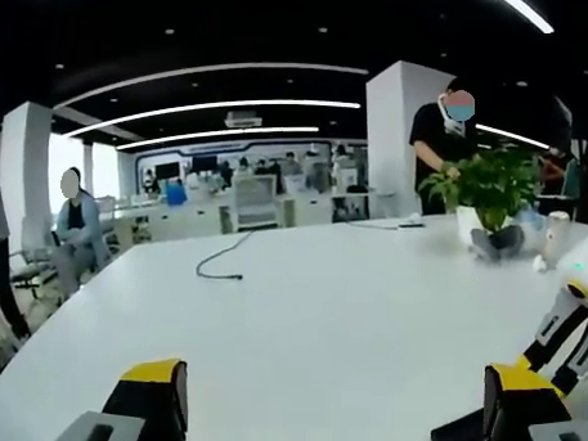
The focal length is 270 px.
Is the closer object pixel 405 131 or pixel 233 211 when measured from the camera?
pixel 233 211

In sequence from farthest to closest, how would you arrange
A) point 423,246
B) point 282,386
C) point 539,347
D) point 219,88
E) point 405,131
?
point 219,88 → point 405,131 → point 423,246 → point 282,386 → point 539,347

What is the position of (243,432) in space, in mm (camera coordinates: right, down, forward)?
(-58, 199, 200)

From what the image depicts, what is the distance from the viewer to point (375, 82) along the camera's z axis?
339.6cm

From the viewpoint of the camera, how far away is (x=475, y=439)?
134 mm

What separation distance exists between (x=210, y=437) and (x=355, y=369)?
0.186 meters

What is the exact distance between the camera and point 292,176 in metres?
3.484

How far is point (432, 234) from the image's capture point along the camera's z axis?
0.896 m

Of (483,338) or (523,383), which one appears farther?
(483,338)

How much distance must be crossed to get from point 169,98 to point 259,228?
3.104 metres

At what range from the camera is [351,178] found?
3321mm

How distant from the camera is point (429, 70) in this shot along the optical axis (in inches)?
110.41

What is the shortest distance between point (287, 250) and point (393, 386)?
0.619 metres

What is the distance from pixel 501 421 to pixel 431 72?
3.790 metres

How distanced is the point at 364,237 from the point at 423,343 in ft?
2.102

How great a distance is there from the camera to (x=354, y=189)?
10.492 ft

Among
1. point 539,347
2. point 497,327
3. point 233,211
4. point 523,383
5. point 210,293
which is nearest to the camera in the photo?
point 523,383

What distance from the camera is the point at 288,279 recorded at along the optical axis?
593 mm

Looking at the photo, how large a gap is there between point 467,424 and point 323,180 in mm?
3361

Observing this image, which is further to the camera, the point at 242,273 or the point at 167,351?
the point at 242,273

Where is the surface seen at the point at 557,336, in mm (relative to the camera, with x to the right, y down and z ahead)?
(250, 112, 151)

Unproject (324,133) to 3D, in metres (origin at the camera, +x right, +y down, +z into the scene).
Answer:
(0.572, -1.731, 5.172)

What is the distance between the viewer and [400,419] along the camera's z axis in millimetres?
194
